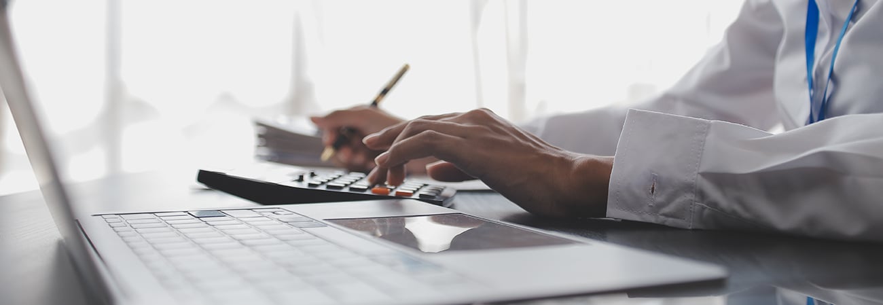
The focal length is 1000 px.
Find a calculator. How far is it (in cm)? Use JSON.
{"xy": [316, 187], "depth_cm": 66.7}
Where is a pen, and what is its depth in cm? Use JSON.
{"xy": [373, 103], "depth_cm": 102.2}
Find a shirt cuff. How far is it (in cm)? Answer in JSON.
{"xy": [657, 168], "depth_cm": 59.0}
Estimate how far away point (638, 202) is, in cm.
58.9
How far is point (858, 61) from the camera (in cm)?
72.0
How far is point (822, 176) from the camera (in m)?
0.550
